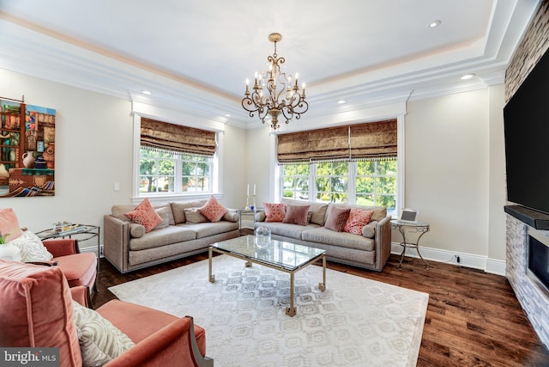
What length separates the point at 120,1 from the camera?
92.0 inches

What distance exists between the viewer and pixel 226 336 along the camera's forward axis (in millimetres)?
2070

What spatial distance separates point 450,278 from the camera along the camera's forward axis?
3246 millimetres

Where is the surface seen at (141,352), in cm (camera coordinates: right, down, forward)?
(-54, 69, 101)

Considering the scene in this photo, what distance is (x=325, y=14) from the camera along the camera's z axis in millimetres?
2496

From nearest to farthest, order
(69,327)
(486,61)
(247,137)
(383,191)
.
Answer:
(69,327) → (486,61) → (383,191) → (247,137)

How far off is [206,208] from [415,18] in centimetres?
405

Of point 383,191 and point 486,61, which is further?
point 383,191

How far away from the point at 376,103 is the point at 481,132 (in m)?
1.57

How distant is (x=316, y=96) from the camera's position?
442 cm

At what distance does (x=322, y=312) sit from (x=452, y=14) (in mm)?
3229

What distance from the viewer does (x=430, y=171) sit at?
3.94 metres

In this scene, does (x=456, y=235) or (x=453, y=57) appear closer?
(x=453, y=57)

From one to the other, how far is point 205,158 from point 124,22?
316 cm

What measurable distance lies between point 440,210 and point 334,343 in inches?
116

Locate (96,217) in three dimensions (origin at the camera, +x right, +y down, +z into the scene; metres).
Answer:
(-2.75, 0.52, 3.85)

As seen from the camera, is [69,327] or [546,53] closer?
[69,327]

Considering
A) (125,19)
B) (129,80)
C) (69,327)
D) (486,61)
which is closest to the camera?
(69,327)

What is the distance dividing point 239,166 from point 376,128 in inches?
126

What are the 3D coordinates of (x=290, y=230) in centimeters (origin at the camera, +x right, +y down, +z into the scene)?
(27, 80, 425)

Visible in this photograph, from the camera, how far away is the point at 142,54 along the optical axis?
334 cm

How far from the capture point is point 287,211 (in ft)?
15.6

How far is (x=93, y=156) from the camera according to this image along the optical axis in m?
3.79
